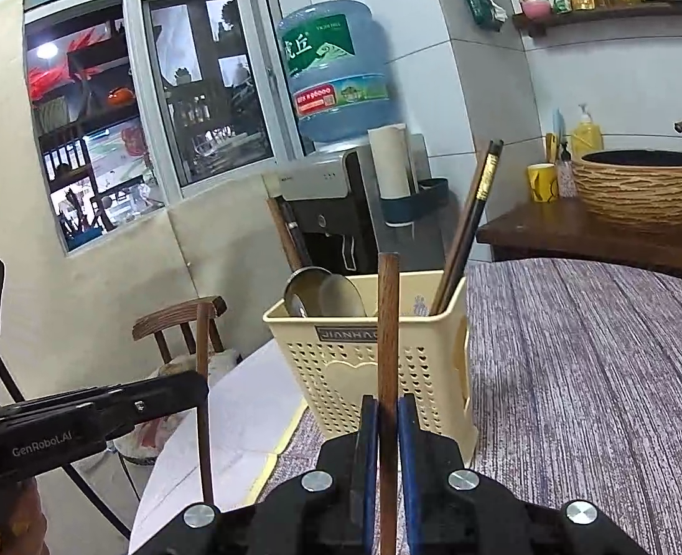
At what distance from the camera does pixel (623, 138) appear?
a) 83.3 cm
b) 139.6 cm

a

Pixel (350, 203) is less than 60 cm from camera, true?
a) No
b) Yes

a

From this vantage point, how far off is pixel (334, 502)?
a) 12.6 cm
b) 7.3 cm

b

